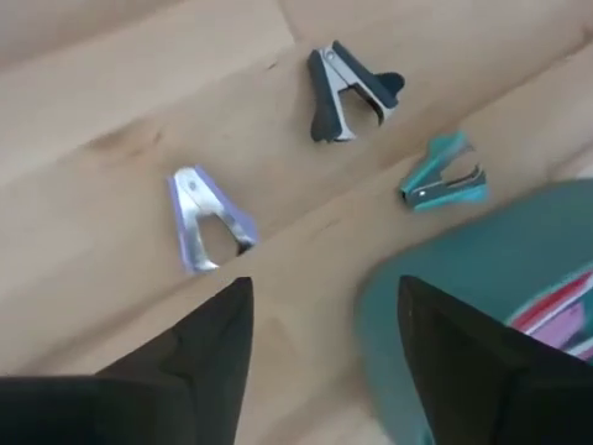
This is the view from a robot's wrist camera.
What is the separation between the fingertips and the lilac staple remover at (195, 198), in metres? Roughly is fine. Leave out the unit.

0.12

